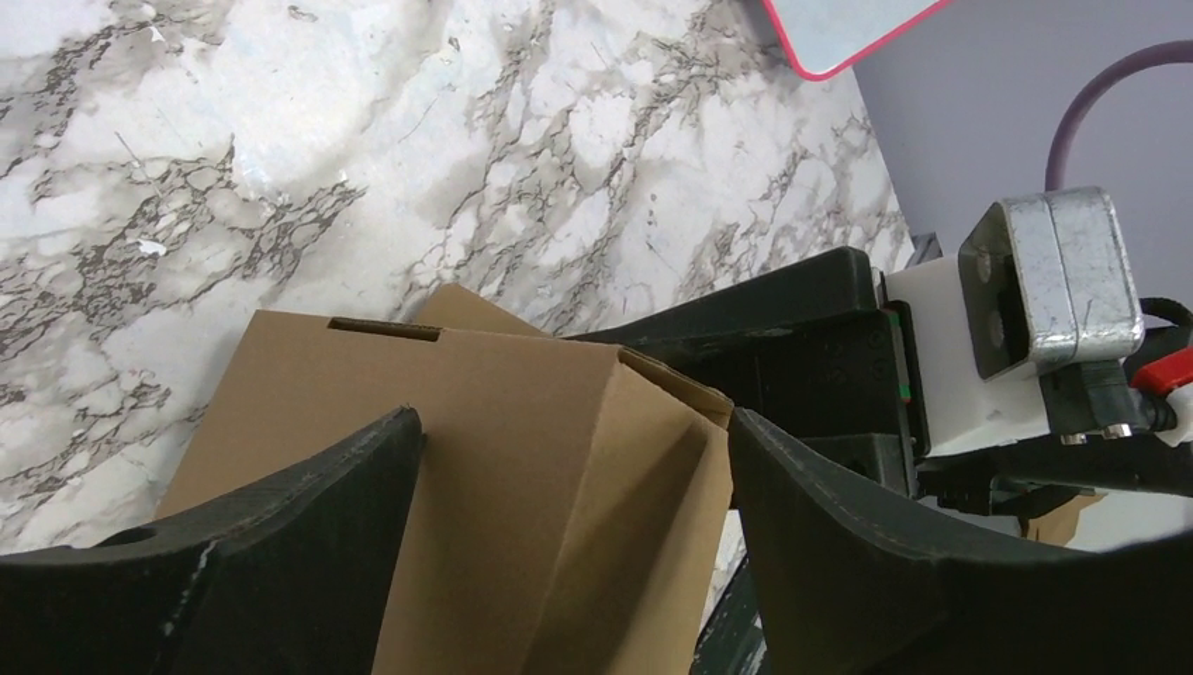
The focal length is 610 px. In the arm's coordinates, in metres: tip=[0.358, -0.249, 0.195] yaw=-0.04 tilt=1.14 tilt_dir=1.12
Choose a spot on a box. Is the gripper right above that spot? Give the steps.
Box: pixel (553, 573)
Going straight down, the gripper lands at: (331, 420)
Offset right in the image ≈ -0.021 m (measured parallel to the ground, though from here the point appears right of the landing spot)
Offset up in the image ≈ -0.029 m
Image right, in the arm's axes = (cos(yaw), sin(yaw)) = (cos(-0.04), sin(-0.04)) = (0.999, -0.040)
Image up, in the arm's axes = (-sin(yaw), cos(yaw)) = (0.040, 0.999)
Move = offset right × image right + offset up × image up = -0.021 × (0.999, -0.040) + (-0.029) × (0.040, 0.999) = (-0.022, -0.028) m
New position = tip + move = (0.358, -0.249) + (-0.022, -0.028) = (0.336, -0.277) m
Distance to move = √((-0.022)² + (-0.028)²) = 0.036 m
Lined up (within 0.02 m)? 0.036 ≥ 0.02, so no
